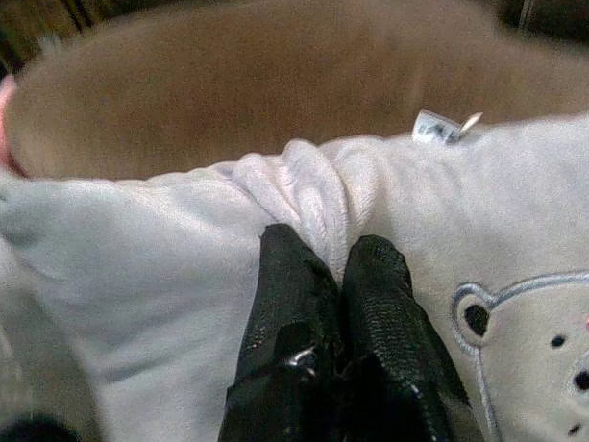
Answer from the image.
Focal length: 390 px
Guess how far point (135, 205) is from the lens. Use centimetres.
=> Its depth is about 10.4 cm.
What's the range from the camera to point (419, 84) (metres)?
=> Looks like 0.247 m.
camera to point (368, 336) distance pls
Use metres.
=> About 0.063 m.
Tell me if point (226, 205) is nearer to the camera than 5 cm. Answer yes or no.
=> No
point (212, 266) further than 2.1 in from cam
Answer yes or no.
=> Yes
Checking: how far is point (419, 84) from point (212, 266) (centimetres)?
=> Straight line: 20.2 cm.
